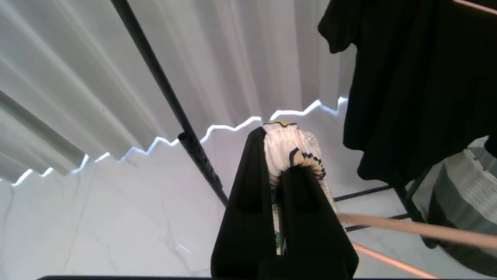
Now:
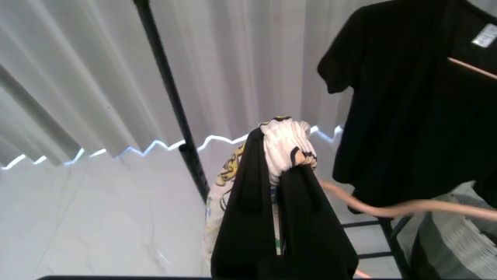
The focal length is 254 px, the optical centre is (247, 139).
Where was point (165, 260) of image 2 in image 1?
[186, 250]
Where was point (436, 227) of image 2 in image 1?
[453, 183]
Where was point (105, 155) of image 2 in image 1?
[109, 158]
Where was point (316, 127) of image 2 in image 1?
[318, 102]
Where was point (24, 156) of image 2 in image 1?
[31, 171]
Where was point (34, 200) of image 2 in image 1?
[49, 211]
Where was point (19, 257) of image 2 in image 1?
[44, 267]
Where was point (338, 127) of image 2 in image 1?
[341, 98]
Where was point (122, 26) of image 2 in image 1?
[103, 23]
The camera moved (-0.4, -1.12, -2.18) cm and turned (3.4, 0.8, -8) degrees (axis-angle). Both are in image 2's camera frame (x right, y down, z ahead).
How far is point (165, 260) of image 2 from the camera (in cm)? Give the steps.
Match in image 1: (186, 250)
Lens distortion: small
With the camera's turn undone = (186, 250) rotated by (-3.4, -0.8, 8) degrees = (164, 259)
Parallax in x = 164 - 165 = -1 px, too small to triangulate
Estimated depth ≈ 115.1 cm
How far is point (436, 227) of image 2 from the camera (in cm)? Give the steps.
Match in image 1: (453, 183)
Lens distortion: small
With the camera's turn undone = (453, 183) rotated by (-3.4, -0.8, 8) degrees = (441, 226)
Parallax in x = 441 - 436 = 5 px, too small to triangulate
Estimated depth ≈ 81.9 cm
